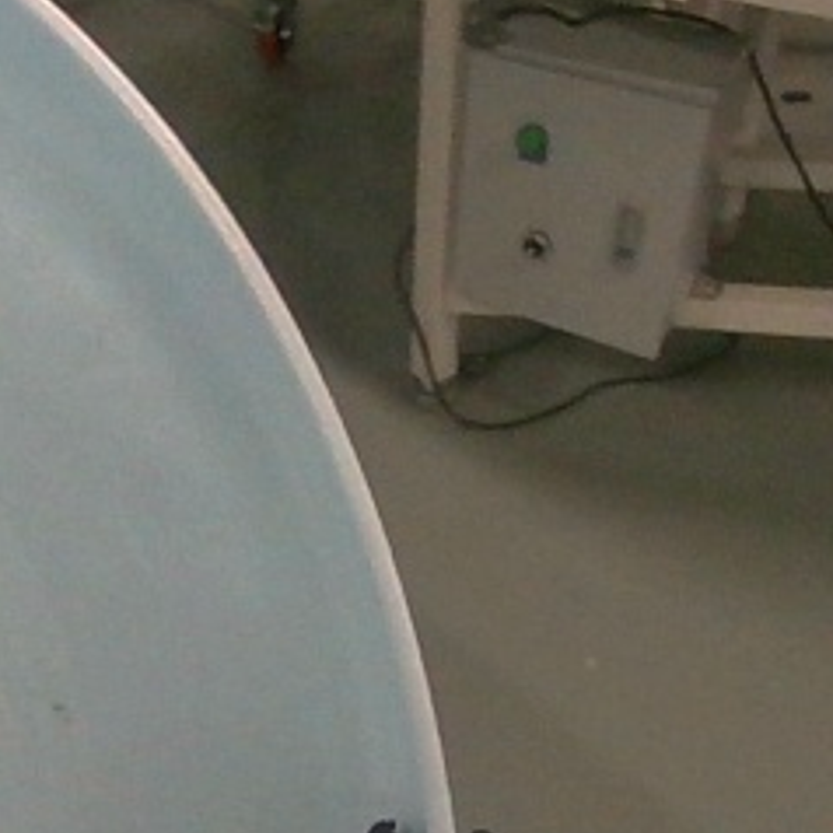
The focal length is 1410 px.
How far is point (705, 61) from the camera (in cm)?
137.7
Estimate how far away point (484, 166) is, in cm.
149.2
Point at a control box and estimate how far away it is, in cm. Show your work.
Location: (600, 120)
Endpoints: (543, 322), (620, 16)
Size in the image = √((620 − 543)² + (322 − 16)²) = 316 px
Real size ≈ 32.9 cm
Depth = focal length × real size ÷ size in the image = 1410 × 32.9 ÷ 316 = 146.8 cm
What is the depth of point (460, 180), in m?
1.518
